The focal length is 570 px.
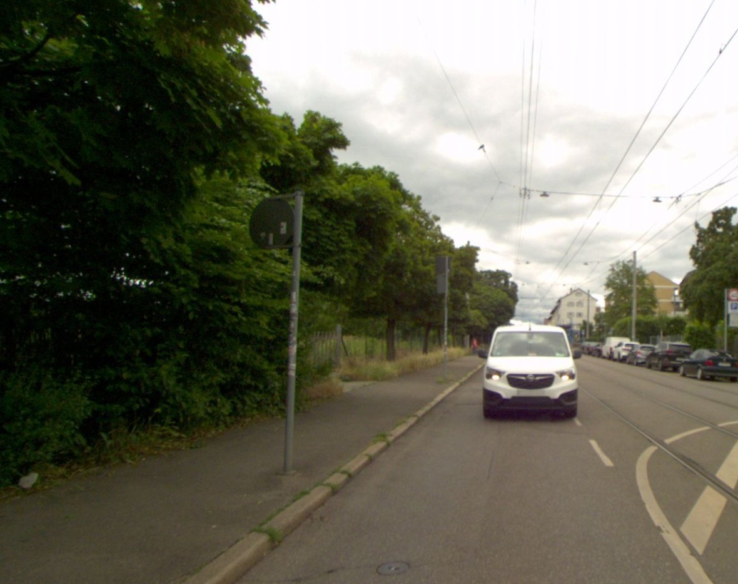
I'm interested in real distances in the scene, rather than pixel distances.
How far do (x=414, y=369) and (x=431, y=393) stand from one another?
7.99m

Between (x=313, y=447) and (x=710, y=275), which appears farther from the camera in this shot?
(x=710, y=275)

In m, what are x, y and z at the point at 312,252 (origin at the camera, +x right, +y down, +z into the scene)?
(-0.79, -0.63, 10.24)

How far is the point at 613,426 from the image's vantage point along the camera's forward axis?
9498 mm

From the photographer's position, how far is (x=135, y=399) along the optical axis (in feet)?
22.4

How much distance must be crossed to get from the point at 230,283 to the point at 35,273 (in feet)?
5.92

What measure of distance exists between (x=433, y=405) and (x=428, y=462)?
5.74m

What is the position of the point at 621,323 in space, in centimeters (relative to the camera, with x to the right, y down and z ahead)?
(2780, 323, 5803)

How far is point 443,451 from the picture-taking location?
815 centimetres

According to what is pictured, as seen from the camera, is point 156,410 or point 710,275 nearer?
point 156,410

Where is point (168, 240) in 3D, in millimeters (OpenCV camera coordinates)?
(-1654, -431, 5790)

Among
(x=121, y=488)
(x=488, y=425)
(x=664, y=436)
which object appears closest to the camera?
(x=121, y=488)

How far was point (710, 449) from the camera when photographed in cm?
733

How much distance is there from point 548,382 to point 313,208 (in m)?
5.15

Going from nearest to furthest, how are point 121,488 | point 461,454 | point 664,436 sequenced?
point 121,488 → point 461,454 → point 664,436

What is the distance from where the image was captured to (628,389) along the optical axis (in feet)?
54.2

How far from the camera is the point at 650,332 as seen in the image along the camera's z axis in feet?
164

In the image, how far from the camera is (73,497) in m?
6.08

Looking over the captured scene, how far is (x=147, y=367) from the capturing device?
23.5ft

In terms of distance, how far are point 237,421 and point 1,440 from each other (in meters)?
3.57

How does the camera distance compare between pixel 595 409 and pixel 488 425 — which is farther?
pixel 595 409

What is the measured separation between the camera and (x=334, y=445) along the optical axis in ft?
27.3

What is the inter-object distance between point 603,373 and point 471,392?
9.76 meters
